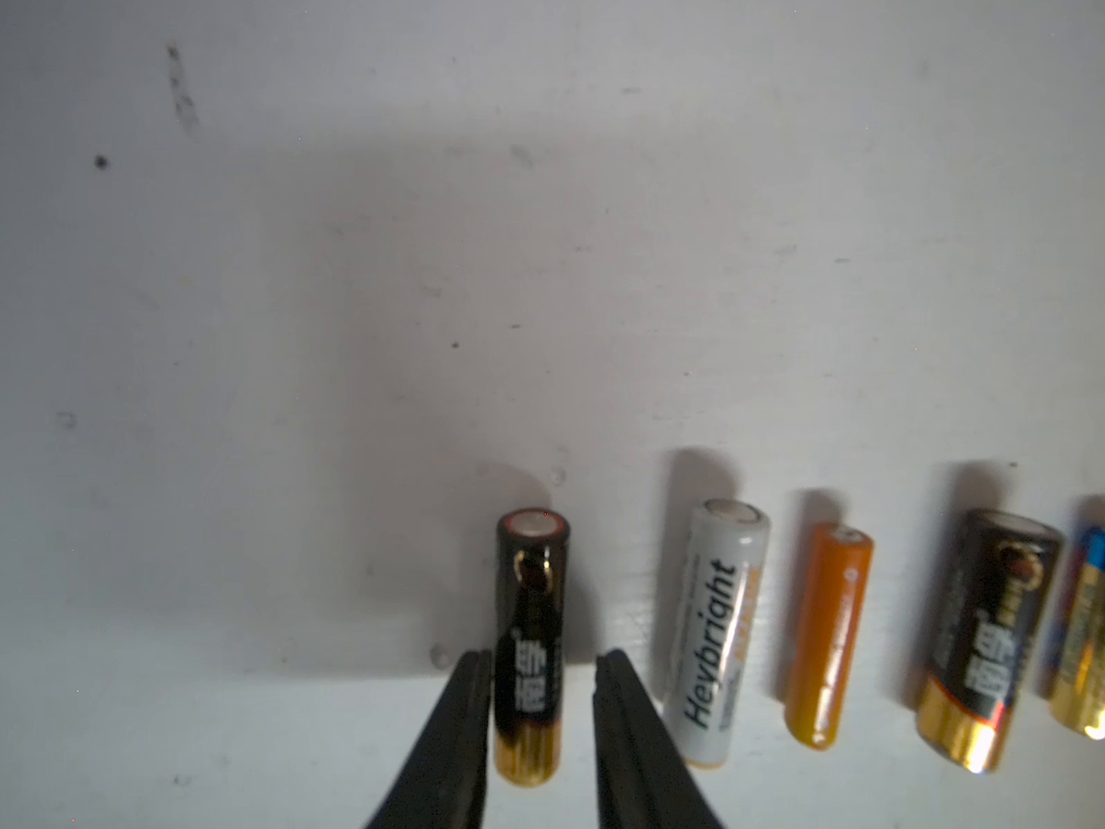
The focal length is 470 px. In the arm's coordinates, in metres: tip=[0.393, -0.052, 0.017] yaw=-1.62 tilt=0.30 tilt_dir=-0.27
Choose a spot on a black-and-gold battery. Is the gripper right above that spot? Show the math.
Black-and-gold battery: pixel (531, 644)
Spot straight below the gripper: (548, 670)
Offset right in the image ≈ -0.004 m
Offset up in the image ≈ 0.012 m
Image right, in the arm's axes = (cos(yaw), sin(yaw)) = (cos(-1.62), sin(-1.62)) = (-0.049, -0.999)
Image up, in the arm's axes = (-sin(yaw), cos(yaw)) = (0.999, -0.049)
Move = offset right · image right + offset up · image up = -0.004 · (-0.049, -0.999) + 0.012 · (0.999, -0.049) = (0.012, 0.003) m
New position = tip + move = (0.393, -0.052) + (0.012, 0.003) = (0.405, -0.049) m
Distance to move = √(0.012² + 0.003²) = 0.012 m
Lined up (within 0.02 m)? 0.012 < 0.02, so yes
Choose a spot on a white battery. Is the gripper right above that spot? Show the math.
White battery: pixel (721, 630)
Spot straight below the gripper: (548, 670)
Offset right in the image ≈ 0.031 m
Offset up in the image ≈ 0.014 m
Image right, in the arm's axes = (cos(yaw), sin(yaw)) = (cos(-1.62), sin(-1.62)) = (-0.049, -0.999)
Image up, in the arm's axes = (-sin(yaw), cos(yaw)) = (0.999, -0.049)
Move = offset right · image right + offset up · image up = 0.031 · (-0.049, -0.999) + 0.014 · (0.999, -0.049) = (0.012, -0.032) m
New position = tip + move = (0.393, -0.052) + (0.012, -0.032) = (0.405, -0.084) m
Distance to move = √(0.012² + (-0.032)²) = 0.034 m
Lined up (within 0.02 m)? 0.034 ≥ 0.02, so no
